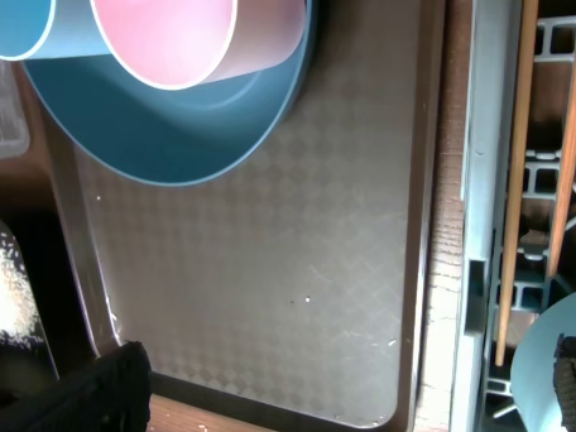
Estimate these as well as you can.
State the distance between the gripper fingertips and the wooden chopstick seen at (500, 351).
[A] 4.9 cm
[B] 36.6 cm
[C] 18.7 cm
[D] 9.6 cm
[C] 18.7 cm
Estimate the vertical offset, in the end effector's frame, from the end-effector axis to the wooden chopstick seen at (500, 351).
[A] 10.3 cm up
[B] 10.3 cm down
[B] 10.3 cm down
